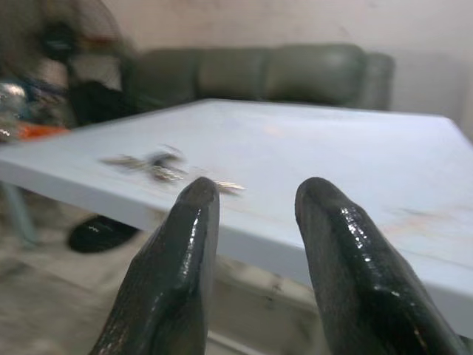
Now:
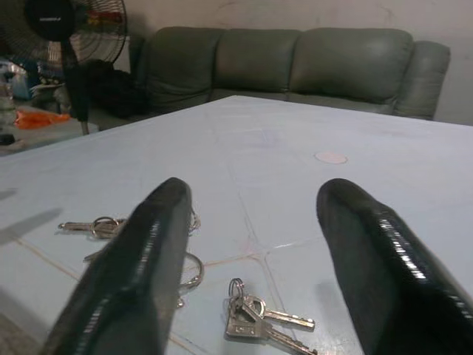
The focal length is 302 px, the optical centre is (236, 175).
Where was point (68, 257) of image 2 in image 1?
[110, 173]
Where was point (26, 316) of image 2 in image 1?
[95, 191]
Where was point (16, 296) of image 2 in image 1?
[87, 185]
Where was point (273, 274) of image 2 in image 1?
[227, 174]
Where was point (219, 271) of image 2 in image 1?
[197, 174]
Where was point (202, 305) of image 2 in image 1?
hidden
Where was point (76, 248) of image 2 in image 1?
[113, 170]
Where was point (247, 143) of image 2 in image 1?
[219, 126]
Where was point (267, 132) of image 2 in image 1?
[236, 120]
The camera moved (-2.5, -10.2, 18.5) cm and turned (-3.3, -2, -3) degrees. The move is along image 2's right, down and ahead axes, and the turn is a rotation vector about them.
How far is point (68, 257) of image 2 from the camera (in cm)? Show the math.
Same point in image 1: (110, 173)
Lens distortion: small
Without the rotation = (110, 173) rotated by (3.3, 2, 3) degrees = (123, 149)
Shift in y = 149 - 257 = -108 px
Pixels from centre = 149 - 175 = -26 px
Depth = (focal length × move down - pixels from centre × move ahead) / shift = (302 × (-10.2) - (-26) × 18.5) / (-108) = (-3080.4 - (-481)) / (-108) = -2599.4 / (-108) = 24.1 cm
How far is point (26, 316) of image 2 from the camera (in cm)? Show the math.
Same point in image 1: (95, 191)
Lens distortion: small
Without the rotation = (95, 191) rotated by (3.3, 2, 3) degrees = (108, 166)
Shift in y = 166 - 316 = -150 px
Pixels from centre = 166 - 175 = -9 px
Depth = (focal length × move down - pixels from centre × move ahead) / shift = (302 × (-10.2) - (-9) × 18.5) / (-150) = (-3080.4 - (-166.5)) / (-150) = -2913.9 / (-150) = 19.4 cm
